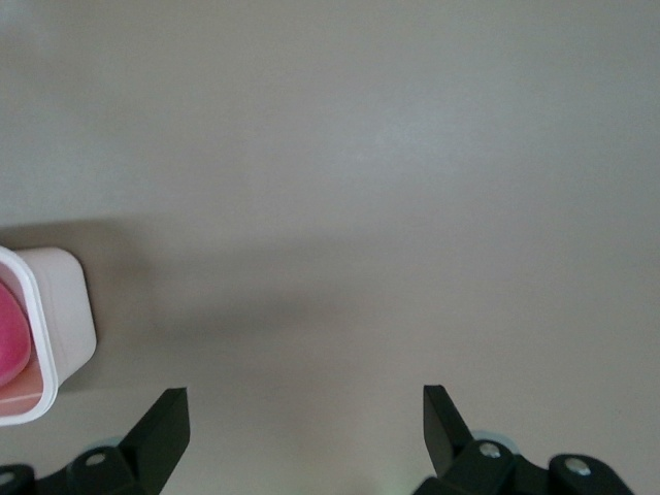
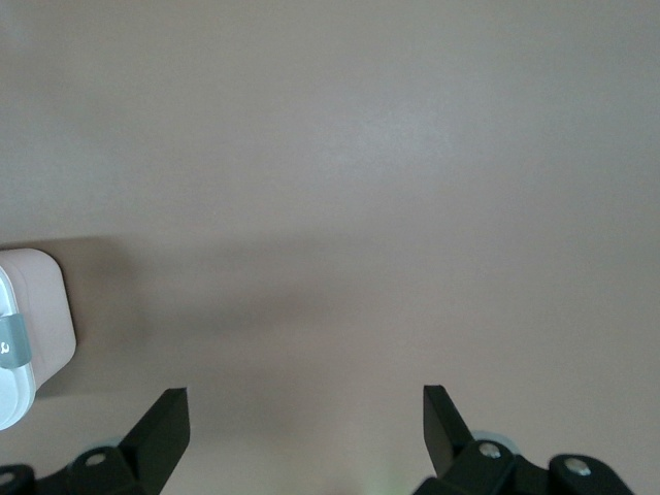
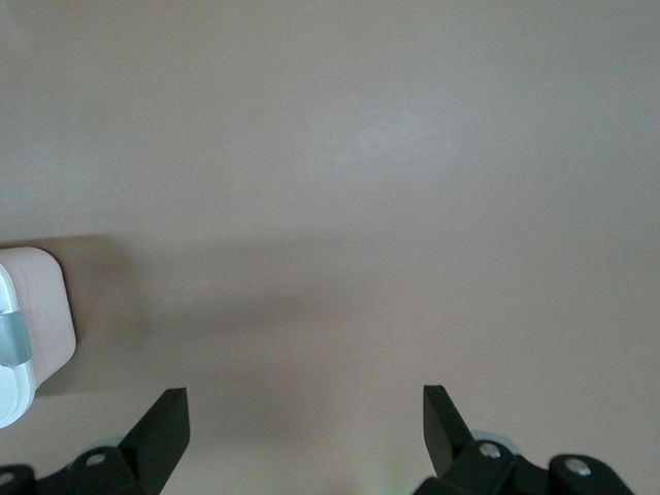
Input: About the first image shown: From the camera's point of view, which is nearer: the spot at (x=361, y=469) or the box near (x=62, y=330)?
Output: the box near (x=62, y=330)
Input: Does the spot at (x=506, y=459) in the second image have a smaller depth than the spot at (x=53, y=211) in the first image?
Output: yep
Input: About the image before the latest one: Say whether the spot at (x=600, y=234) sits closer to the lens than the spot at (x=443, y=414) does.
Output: nope
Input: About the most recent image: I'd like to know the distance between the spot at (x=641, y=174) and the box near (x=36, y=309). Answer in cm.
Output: 88.3 cm
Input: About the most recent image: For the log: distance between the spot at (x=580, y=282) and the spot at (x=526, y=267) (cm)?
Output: 9.2 cm
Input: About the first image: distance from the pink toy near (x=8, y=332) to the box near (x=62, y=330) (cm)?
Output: 11.0 cm
